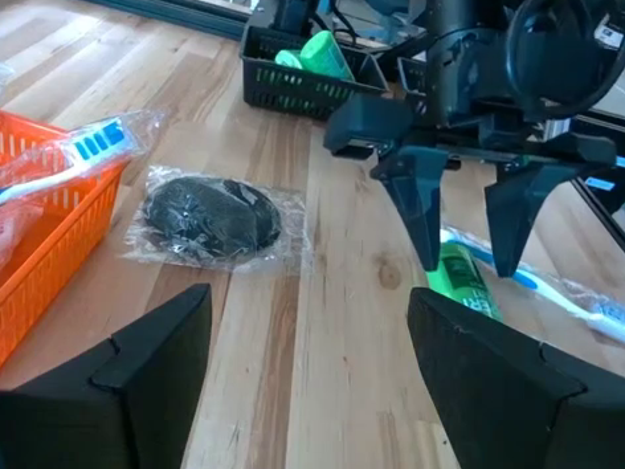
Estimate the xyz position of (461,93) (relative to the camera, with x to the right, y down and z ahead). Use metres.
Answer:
(0.091, -0.087, 0.273)

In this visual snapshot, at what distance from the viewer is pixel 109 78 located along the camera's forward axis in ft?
1.382

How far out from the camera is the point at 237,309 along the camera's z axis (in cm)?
25.5

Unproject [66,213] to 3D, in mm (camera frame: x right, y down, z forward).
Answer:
(-160, -13, 265)

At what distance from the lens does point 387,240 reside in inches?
13.75

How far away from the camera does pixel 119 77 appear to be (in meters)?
0.430

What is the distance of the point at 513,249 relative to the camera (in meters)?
0.296

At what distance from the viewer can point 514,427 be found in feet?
0.232

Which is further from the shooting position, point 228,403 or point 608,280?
point 608,280

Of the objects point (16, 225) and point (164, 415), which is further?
point (16, 225)

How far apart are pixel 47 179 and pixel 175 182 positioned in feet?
0.338

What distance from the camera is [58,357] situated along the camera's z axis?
201mm

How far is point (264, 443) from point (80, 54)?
444 millimetres

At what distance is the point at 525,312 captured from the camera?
0.329m

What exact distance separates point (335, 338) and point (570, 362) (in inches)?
7.69

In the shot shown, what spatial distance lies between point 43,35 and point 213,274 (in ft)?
1.288

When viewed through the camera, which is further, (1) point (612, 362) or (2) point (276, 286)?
(1) point (612, 362)
